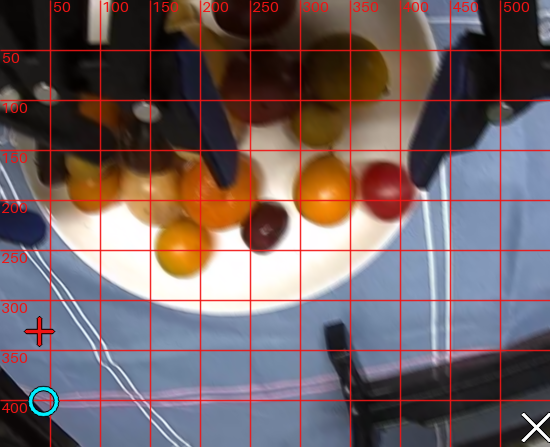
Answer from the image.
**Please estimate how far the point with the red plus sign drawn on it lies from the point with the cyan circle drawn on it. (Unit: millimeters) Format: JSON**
{"estimate_mm": 170}

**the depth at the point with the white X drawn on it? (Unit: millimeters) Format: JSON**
{"estimate_mm": 189}

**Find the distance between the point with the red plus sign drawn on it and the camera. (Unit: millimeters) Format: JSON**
{"estimate_mm": 302}

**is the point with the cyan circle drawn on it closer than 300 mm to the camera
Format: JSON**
{"estimate": false}

